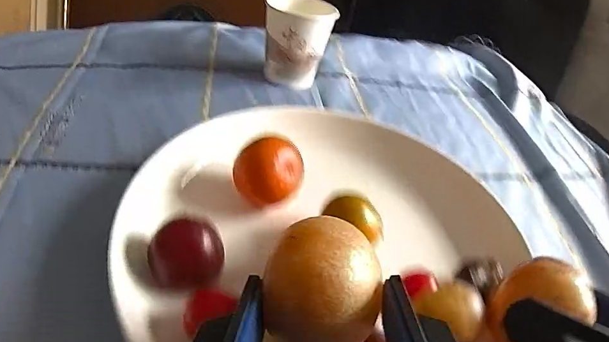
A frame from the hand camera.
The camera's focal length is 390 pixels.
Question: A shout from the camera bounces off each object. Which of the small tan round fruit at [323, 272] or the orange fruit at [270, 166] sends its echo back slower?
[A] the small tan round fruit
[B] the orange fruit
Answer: B

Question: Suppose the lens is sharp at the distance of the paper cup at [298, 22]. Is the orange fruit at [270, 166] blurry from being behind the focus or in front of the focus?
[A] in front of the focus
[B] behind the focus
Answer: A

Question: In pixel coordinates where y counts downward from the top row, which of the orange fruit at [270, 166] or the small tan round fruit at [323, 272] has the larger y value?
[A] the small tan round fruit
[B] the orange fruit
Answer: A

